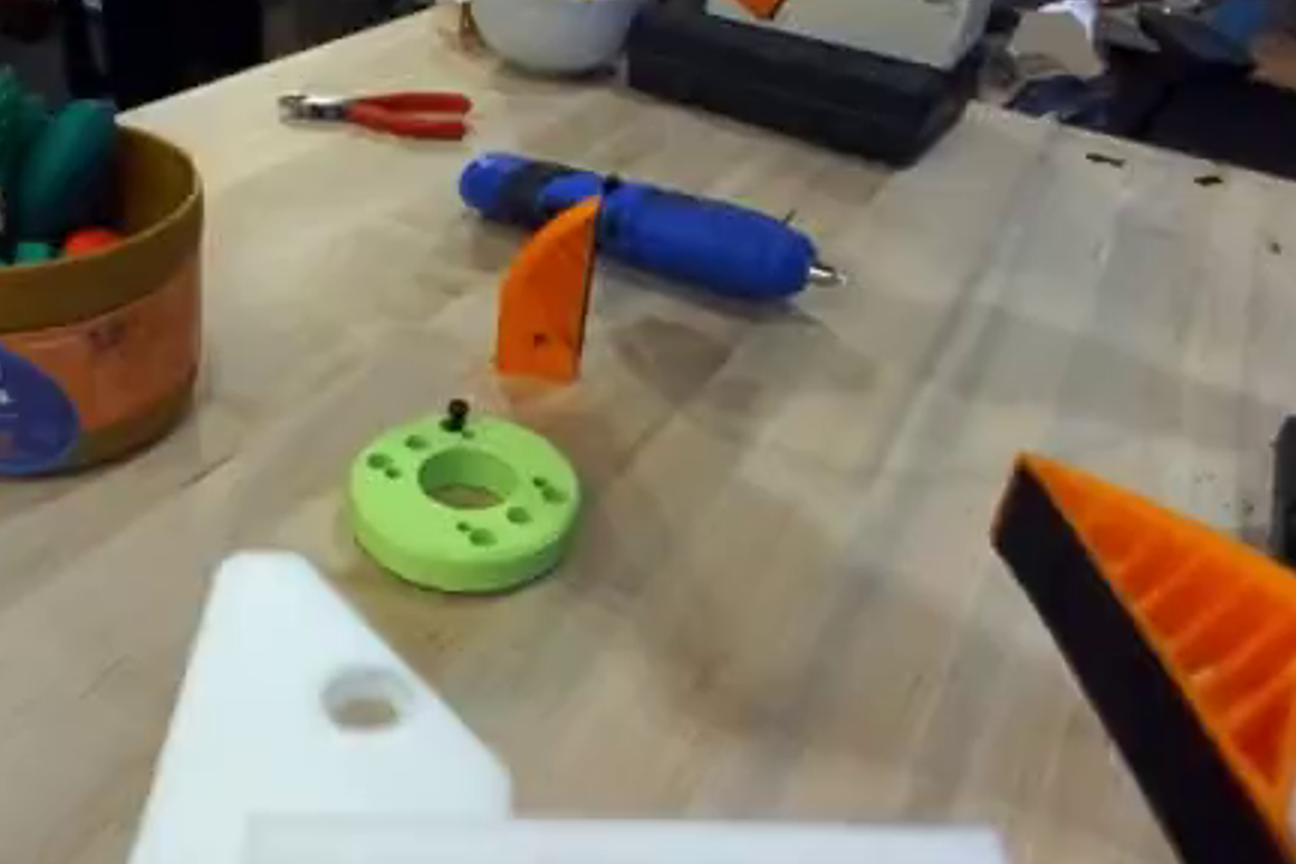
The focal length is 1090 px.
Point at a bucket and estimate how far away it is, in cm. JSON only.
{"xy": [34, 358], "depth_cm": 38.8}
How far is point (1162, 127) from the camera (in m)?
1.424
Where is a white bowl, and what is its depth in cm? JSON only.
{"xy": [559, 34], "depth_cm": 81.9}
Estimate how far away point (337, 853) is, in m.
0.101
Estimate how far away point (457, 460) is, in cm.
43.5
